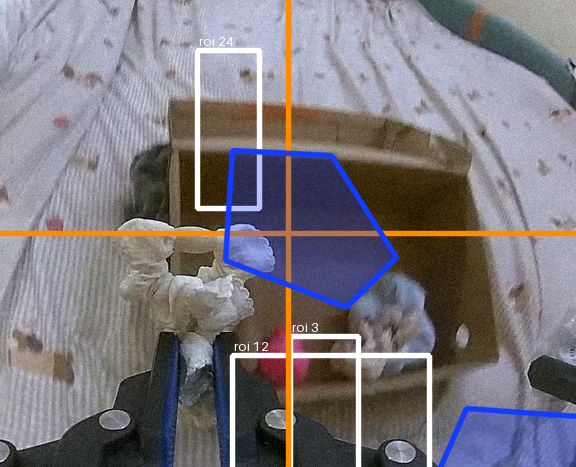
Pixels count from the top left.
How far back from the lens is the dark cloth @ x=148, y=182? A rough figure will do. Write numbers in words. Three hundred eighty-five millimetres.
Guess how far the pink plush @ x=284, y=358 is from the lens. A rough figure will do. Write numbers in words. Three hundred seventeen millimetres.
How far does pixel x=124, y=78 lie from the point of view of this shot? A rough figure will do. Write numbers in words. Six hundred twenty-three millimetres.
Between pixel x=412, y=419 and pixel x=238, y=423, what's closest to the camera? Pixel x=238, y=423.
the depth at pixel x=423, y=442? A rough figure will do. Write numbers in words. Three hundred nineteen millimetres.
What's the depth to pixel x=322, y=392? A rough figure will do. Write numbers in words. Two hundred sixty-seven millimetres.
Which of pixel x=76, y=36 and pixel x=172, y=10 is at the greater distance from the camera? Pixel x=172, y=10.
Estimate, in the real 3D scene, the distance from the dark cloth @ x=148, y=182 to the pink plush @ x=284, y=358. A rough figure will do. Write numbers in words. Two hundred twenty-two millimetres.
